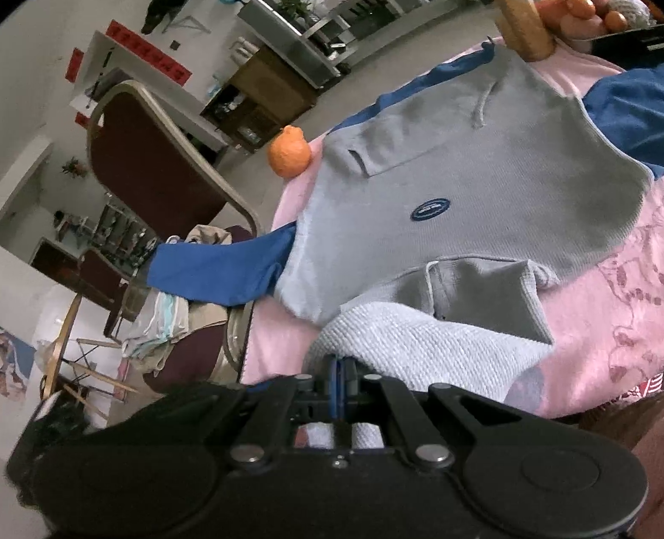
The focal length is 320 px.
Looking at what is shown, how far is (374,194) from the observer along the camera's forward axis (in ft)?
1.453

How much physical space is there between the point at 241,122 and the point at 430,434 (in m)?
2.808

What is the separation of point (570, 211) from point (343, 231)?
0.978 ft

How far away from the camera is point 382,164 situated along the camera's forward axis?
0.467 meters

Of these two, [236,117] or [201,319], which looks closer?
[201,319]

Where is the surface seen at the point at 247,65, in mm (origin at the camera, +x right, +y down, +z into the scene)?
(-631, -1525, 1943)

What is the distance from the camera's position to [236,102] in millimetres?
2259

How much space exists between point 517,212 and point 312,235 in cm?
30.1

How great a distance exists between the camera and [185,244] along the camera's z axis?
22.80 inches

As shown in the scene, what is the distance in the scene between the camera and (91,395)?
2264mm

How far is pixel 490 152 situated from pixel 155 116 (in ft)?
2.079

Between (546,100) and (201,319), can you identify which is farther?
(201,319)

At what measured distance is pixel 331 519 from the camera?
37 millimetres

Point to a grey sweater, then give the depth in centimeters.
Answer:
(483, 173), 32.5 centimeters

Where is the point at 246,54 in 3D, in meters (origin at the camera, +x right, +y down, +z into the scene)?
(-0.662, -1.655, 1.948)

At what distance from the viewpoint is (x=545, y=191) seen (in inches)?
10.11

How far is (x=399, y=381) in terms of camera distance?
0.301ft

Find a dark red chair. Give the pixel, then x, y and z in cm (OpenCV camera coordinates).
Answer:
(152, 164), at (-43.0, -25.7, 64.2)

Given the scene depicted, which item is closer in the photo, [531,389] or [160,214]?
[531,389]
